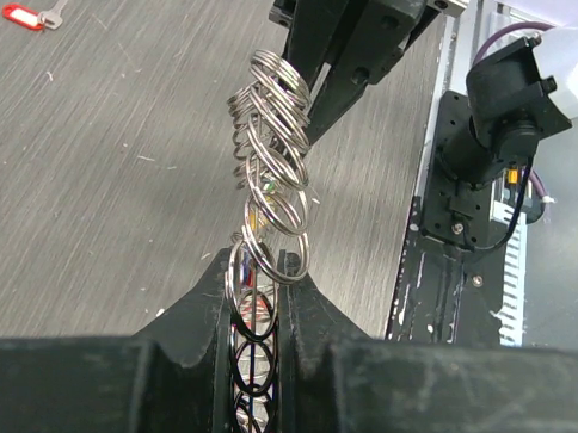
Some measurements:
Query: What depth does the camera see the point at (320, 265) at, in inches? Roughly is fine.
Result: about 17 inches
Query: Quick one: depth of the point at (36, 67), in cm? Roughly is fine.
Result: about 46 centimeters
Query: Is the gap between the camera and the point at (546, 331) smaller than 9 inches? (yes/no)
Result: no
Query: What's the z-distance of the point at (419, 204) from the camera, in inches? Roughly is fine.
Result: about 20 inches
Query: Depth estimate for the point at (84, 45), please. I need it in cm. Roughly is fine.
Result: about 49 centimeters
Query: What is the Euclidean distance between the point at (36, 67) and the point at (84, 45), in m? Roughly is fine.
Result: about 0.06 meters
